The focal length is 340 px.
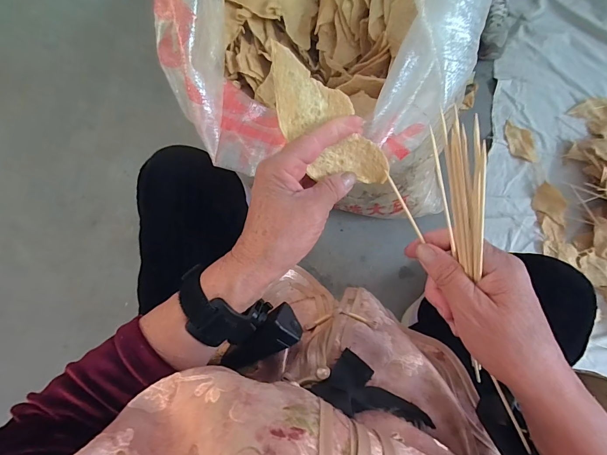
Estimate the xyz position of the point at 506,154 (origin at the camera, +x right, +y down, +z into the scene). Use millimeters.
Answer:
(518, -187, 861)

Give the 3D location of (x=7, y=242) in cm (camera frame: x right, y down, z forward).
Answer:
(-74.7, 3.8, 85.0)

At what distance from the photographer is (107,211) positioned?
2.970 feet

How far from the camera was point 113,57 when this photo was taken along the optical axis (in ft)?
3.393

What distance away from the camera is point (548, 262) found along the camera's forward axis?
0.377 meters

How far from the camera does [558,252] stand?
2.594 feet

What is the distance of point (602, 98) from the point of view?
86.7 centimetres

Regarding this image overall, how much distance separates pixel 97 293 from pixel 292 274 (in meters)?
0.637

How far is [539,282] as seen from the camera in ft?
1.250

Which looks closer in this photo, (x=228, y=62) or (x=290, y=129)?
(x=290, y=129)

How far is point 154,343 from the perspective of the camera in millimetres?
245

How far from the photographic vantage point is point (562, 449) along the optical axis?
0.215 meters

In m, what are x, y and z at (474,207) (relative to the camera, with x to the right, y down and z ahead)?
(0.100, -0.012, 0.198)

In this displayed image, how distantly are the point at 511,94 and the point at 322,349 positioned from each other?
0.938 metres

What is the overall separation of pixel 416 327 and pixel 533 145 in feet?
2.358

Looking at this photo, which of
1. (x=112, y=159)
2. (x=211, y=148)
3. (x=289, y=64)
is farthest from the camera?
(x=112, y=159)

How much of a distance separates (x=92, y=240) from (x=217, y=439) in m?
0.852

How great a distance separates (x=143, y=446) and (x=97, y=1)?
51.95 inches

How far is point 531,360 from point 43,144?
112.5 cm

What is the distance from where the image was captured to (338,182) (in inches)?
10.58

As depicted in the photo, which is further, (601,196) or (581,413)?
(601,196)

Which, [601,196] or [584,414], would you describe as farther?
[601,196]

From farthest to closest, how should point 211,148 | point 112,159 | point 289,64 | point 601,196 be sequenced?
1. point 112,159
2. point 601,196
3. point 211,148
4. point 289,64
